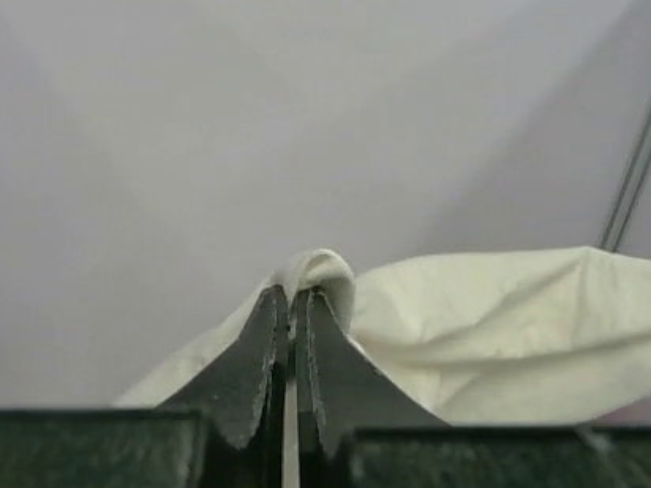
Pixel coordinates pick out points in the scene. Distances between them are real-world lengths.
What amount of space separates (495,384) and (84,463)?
1.141 feet

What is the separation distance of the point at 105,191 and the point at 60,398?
1.014ft

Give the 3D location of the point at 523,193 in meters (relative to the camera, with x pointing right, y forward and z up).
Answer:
(0.317, 1.004, 0.082)

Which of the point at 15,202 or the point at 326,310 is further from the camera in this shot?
the point at 15,202

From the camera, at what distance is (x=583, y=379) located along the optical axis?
0.374 m

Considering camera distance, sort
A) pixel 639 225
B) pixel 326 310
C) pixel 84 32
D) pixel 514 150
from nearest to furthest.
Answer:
pixel 326 310
pixel 84 32
pixel 514 150
pixel 639 225

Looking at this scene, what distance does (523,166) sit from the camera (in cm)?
98.3

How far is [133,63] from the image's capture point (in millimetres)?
702

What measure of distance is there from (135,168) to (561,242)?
0.725 m

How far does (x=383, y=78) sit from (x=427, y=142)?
12.4 centimetres

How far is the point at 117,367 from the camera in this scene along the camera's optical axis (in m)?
0.858

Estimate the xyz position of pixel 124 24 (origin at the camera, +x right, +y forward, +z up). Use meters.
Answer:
(-0.229, 0.681, 0.249)

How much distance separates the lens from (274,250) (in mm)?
876

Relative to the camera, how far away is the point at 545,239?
106.2 centimetres

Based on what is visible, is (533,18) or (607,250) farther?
(607,250)

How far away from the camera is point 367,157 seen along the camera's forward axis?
2.860ft

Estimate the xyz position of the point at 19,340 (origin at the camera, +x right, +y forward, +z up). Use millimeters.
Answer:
(-397, 787, -125)

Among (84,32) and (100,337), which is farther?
(100,337)

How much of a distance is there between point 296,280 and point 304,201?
0.725m

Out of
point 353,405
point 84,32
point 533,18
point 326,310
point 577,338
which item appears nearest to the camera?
point 353,405

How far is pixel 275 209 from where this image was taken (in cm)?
85.0

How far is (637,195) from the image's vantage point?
1.064 metres

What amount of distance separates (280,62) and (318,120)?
0.311 feet
